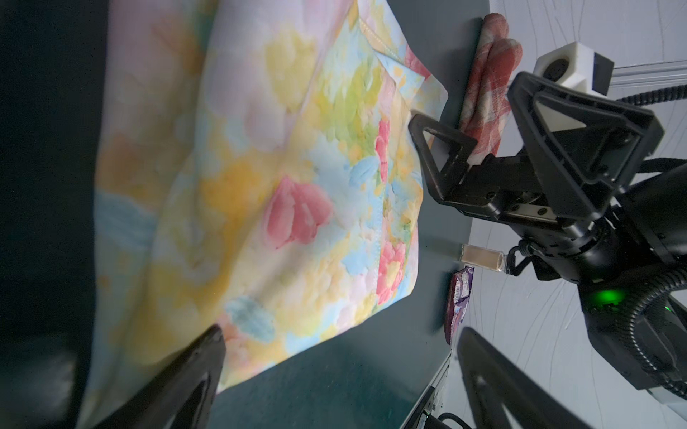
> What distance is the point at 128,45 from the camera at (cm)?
6.8 centimeters
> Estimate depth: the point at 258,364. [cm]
10.1 centimeters
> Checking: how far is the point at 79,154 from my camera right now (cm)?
6.5 centimeters
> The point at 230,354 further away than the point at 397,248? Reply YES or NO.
NO
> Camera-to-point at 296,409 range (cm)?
15.6 centimeters
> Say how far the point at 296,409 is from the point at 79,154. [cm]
16.5 centimeters
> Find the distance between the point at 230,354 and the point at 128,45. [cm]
10.1 centimeters
